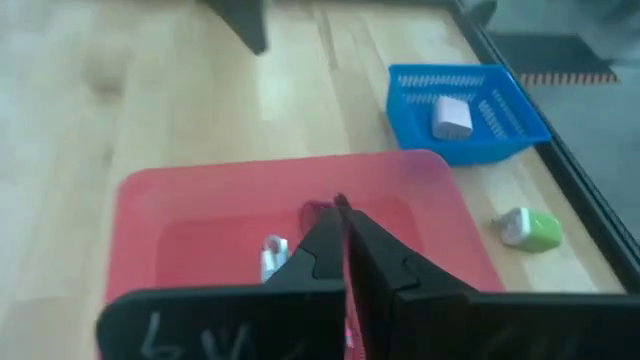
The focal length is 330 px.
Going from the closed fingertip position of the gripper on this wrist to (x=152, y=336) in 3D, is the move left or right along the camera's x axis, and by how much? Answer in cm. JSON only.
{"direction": "left", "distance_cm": 2.9}

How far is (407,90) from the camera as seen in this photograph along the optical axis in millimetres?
379

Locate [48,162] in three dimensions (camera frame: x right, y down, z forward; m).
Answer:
(-0.244, -0.014, 0.289)

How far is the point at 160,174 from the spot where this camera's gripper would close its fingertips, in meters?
0.17

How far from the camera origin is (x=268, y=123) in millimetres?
356

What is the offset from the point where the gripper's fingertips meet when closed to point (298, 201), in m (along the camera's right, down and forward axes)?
(-0.030, 0.002, 0.187)

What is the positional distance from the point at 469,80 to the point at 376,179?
0.666 ft

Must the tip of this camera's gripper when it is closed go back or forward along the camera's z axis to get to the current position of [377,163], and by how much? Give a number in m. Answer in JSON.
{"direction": "forward", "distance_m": 0.169}

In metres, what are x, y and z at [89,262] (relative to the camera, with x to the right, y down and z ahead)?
(-0.179, 0.065, 0.250)

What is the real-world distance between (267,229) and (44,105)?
10.14 inches

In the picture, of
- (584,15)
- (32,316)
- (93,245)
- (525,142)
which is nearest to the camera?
(32,316)

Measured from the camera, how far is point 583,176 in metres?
0.36

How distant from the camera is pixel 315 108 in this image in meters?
0.38

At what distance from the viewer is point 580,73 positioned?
216.4cm

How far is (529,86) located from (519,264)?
83.53 inches

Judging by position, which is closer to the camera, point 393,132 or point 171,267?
point 171,267

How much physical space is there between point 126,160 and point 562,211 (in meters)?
0.46

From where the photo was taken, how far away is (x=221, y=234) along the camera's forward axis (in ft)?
0.92

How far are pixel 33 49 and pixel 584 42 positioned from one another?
3193mm

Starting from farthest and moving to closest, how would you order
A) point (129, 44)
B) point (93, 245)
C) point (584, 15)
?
point (584, 15), point (129, 44), point (93, 245)

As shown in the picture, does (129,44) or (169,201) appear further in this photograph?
(129,44)

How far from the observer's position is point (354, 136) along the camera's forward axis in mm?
366

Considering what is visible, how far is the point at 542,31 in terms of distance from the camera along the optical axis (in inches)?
94.35

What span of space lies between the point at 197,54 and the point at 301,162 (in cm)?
23.9

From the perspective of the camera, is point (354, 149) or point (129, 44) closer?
point (354, 149)

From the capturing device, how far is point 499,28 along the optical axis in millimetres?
2310

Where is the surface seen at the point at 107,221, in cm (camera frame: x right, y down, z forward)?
(-17.8, 3.6, 27.0)
